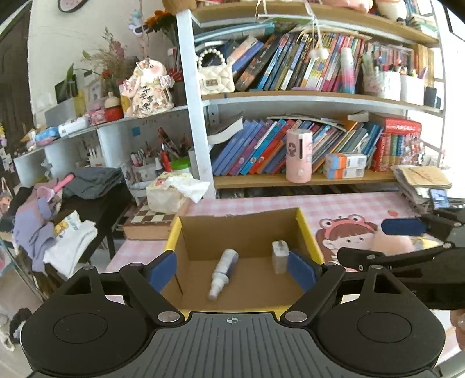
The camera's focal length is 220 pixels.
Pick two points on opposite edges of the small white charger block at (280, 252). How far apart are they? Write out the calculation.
True size ≈ 6.8 cm
Opposite edges: (280, 240), (281, 274)
Size in pixels = √((281 - 280)² + (274 - 240)²) = 34 px
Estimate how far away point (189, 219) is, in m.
0.419
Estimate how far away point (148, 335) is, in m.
0.050
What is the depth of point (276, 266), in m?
0.403
